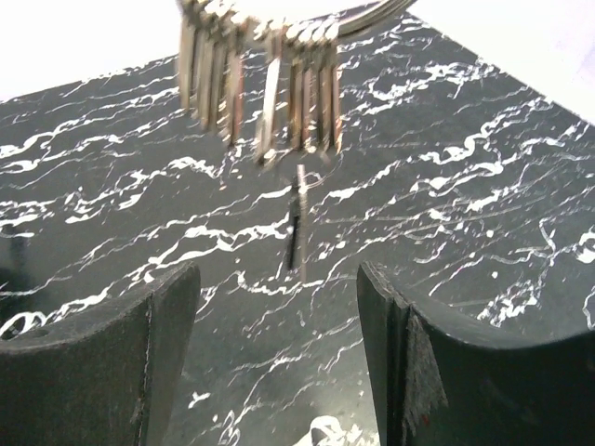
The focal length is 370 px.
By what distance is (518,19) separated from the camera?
53.9cm

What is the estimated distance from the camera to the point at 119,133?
1.529ft

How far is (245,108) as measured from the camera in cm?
49.6

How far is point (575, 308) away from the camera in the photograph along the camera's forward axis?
1.049ft

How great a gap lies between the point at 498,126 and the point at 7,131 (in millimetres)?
638

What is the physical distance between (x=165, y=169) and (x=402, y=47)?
1.411ft

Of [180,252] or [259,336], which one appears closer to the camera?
[259,336]

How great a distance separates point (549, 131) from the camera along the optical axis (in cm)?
46.7

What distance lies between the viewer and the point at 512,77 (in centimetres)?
54.2

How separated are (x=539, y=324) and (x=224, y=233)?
0.978 ft

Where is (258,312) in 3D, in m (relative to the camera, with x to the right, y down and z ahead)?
(-0.034, 0.075, 0.318)

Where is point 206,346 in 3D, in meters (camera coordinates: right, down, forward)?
(-0.075, 0.099, 0.301)

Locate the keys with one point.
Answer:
(271, 93)

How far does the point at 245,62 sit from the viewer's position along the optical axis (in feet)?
1.858

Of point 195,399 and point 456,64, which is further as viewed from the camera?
point 456,64

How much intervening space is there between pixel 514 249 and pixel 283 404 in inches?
10.40

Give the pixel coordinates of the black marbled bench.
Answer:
(484,196)

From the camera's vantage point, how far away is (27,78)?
52.8cm

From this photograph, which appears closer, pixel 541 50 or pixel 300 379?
pixel 300 379
